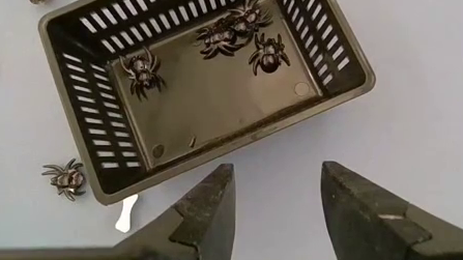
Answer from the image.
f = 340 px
[request] Relative to the gripper, where exactly is the black basket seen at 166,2: left/right, above/below, ahead/behind? [cm]
[reply] 5.9 centimeters to the left, 5.4 centimeters up, 12.7 centimeters forward
[request] You're trying to reach the black spider seen at 143,65. Move left or right?
[reply] left
[request] If I'm looking through this camera, how far away is the black spider seen at 143,65? [cm]
[reply] 23.2 centimeters
[request] Tell me whether the hand should shift up or down, as the wrist camera sees it, to point at the black spider seen at 143,65.
[reply] up
